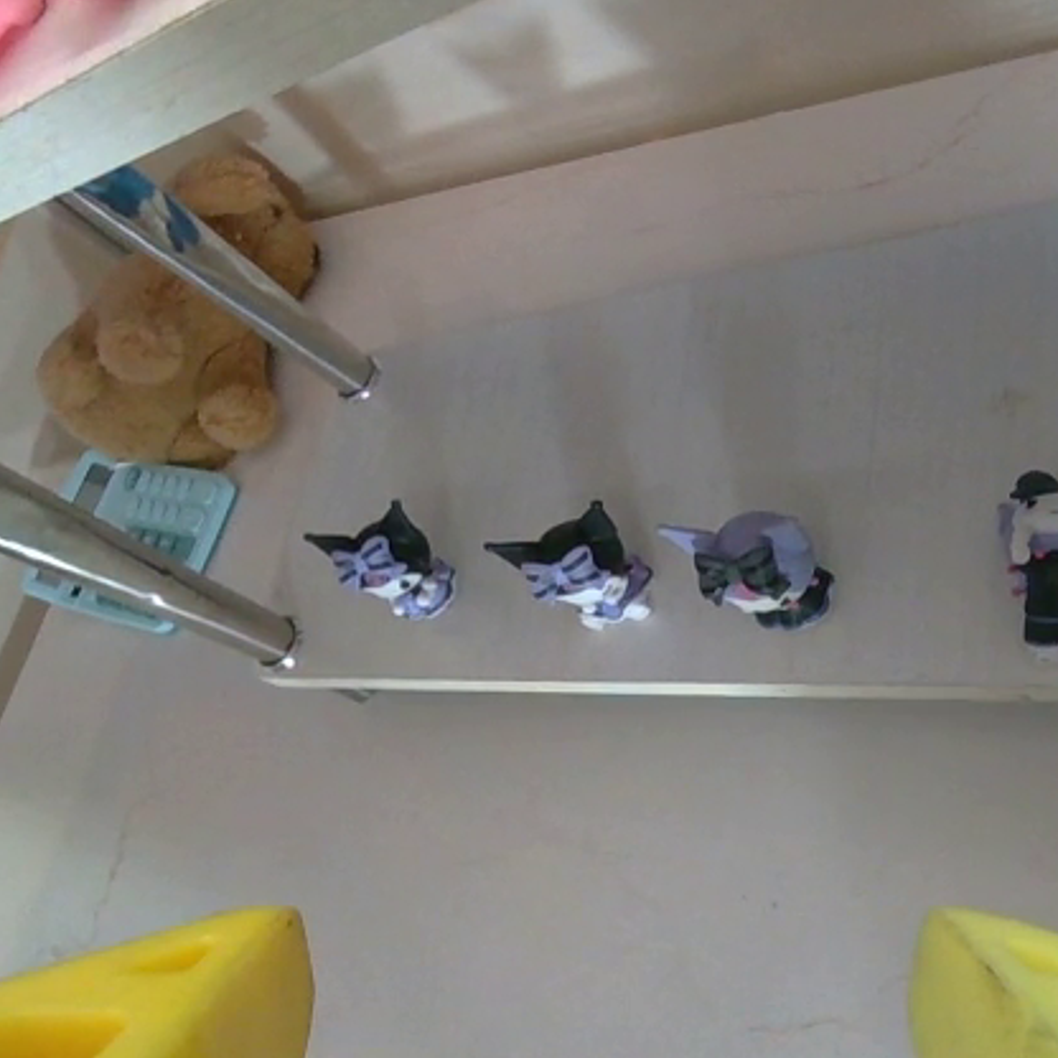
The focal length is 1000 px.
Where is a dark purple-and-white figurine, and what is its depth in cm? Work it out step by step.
Pixel: (759, 563)
Edges: (704, 598), (802, 529)
Span in pixels = sqrt((802 - 704)^2 + (598 - 529)^2) = 120 px
Real span ≈ 4.0 cm
Distance = focal length * real span / span in pixels = 1000 * 4.0 / 120 = 33.3 cm
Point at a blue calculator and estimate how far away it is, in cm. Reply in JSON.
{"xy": [164, 504], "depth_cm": 70.7}
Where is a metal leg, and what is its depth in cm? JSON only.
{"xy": [125, 207], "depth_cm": 44.6}
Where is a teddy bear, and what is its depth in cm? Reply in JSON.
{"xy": [153, 377], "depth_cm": 65.0}
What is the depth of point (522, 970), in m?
0.449
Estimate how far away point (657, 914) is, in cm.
42.7
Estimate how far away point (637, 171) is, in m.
0.620
